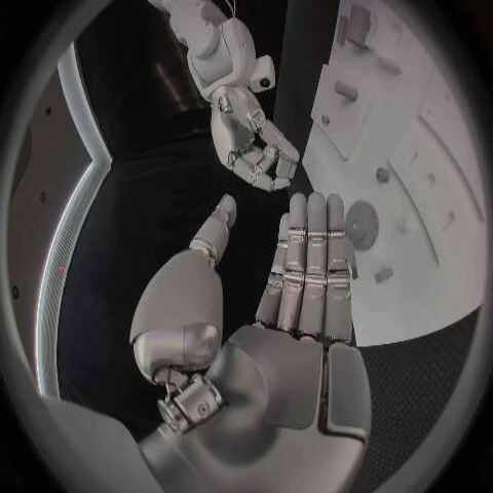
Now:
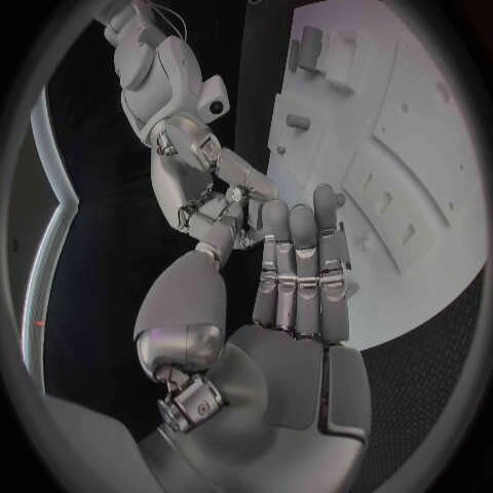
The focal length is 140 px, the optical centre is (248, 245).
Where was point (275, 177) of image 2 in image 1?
[316, 145]
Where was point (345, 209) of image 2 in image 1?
[388, 184]
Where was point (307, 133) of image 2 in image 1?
[354, 105]
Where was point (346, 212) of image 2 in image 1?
[389, 188]
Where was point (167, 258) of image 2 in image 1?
[197, 219]
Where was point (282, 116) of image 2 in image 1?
[329, 85]
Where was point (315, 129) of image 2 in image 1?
[362, 103]
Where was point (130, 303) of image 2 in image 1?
[156, 256]
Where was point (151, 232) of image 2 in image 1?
[183, 192]
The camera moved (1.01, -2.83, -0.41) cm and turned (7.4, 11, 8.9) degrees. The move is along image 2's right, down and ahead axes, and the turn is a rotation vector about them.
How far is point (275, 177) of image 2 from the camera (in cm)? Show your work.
Same point in image 1: (316, 145)
Lens distortion: too large to triangulate
Depth by eye ≈ 33.4 cm
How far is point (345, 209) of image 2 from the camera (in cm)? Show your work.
Same point in image 1: (388, 184)
Lens distortion: too large to triangulate
Depth by eye ≈ 16.2 cm
